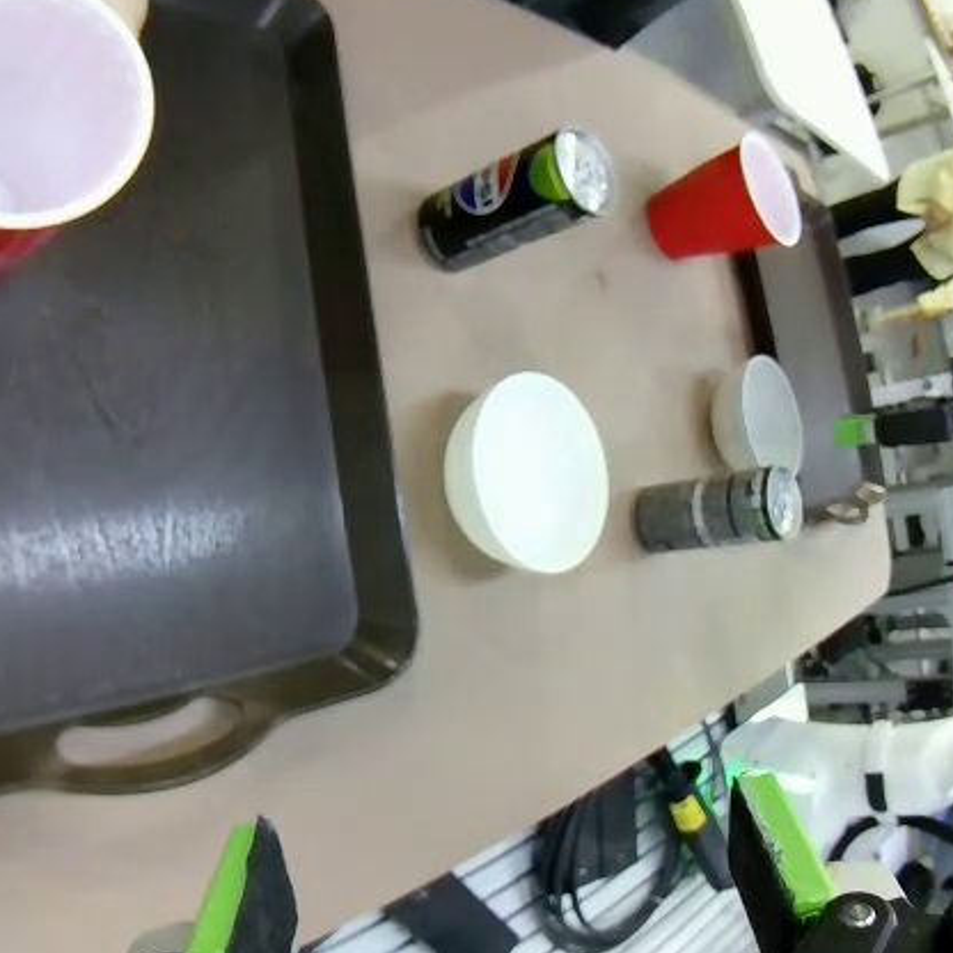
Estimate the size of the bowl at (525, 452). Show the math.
Physical size: about 11.0 cm
Edge pixels: (526, 372), (526, 571)
Apparent size = 571 - 372 = 199 px
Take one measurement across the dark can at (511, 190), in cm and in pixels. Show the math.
Physical size: about 4.9 cm
Edge pixels: (499, 159), (532, 240)
Apparent size = sqrt((532 - 499)^2 + (240 - 159)^2) = 87 px
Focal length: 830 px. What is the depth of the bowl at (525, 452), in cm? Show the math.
Depth = focal length * physical size / apparent size = 830 * 11.0 / 199 = 45.9 cm
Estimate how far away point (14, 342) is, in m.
0.30
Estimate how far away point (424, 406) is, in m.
0.47
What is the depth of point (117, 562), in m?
0.33
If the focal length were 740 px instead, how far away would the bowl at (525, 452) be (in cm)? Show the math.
Depth = focal length * physical size / apparent size = 740 * 11.0 / 199 = 40.9 cm
